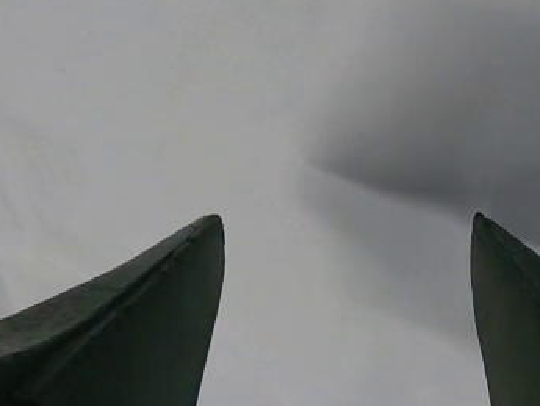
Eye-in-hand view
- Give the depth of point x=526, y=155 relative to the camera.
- Estimated at 13.5 cm.
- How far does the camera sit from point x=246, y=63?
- Maybe 16.1 cm.
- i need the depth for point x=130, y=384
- It's 9.8 cm away.
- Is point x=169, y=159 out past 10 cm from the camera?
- Yep.
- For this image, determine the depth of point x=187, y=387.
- That's 12.5 cm.
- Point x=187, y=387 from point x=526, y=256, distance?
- That's roughly 6.9 cm.
